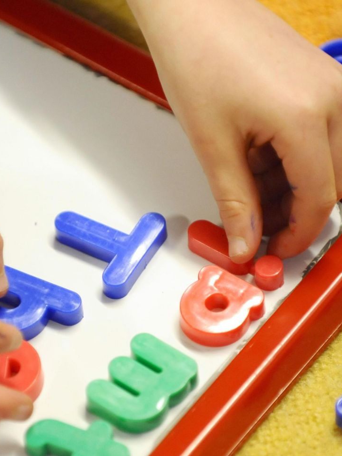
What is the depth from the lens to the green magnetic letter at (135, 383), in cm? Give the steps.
Opposite edges: (177, 349), (107, 421)
Actual span parallel to the image plane ≈ 3.3 cm
Span in pixels = sqrt((177 - 107)^2 + (421 - 349)^2) = 100 px
Focal length ≈ 2200 px
Distance = focal length * actual span / span in pixels = 2200 * 3.3 / 100 = 72.6 cm
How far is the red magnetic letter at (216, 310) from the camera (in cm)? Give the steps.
Opposite edges: (179, 306), (264, 306)
Actual span parallel to the image plane ≈ 2.9 cm
Span in pixels = 264 - 179 = 85 px
Distance = focal length * actual span / span in pixels = 2200 * 2.9 / 85 = 75.1 cm
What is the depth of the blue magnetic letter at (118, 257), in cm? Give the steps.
Opposite edges: (55, 236), (166, 236)
Actual span parallel to the image plane ≈ 3.9 cm
Span in pixels = 166 - 55 = 111 px
Distance = focal length * actual span / span in pixels = 2200 * 3.9 / 111 = 77.3 cm
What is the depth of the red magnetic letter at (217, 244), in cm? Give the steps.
Opposite edges: (187, 228), (252, 265)
Actual span parallel to the image plane ≈ 2.6 cm
Span in pixels = sqrt((252 - 187)^2 + (265 - 228)^2) = 75 px
Distance = focal length * actual span / span in pixels = 2200 * 2.6 / 75 = 76.3 cm
